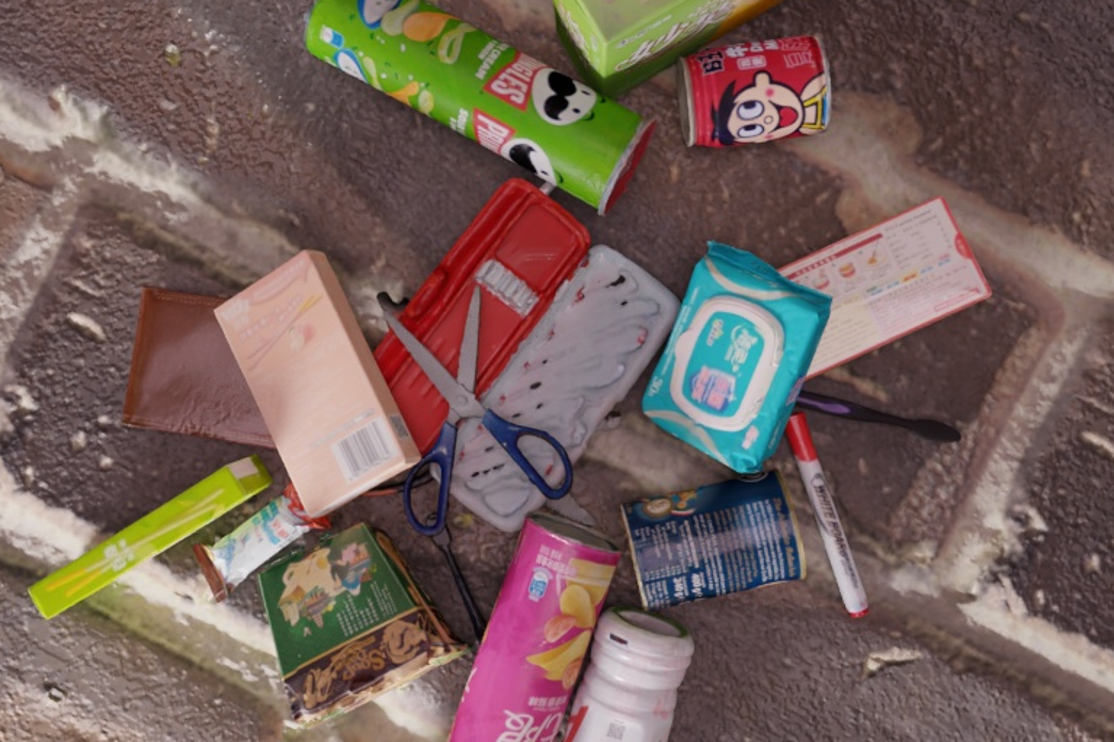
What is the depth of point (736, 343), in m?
0.853
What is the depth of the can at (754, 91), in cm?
89.3
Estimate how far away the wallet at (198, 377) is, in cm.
92.7
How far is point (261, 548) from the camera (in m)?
0.914
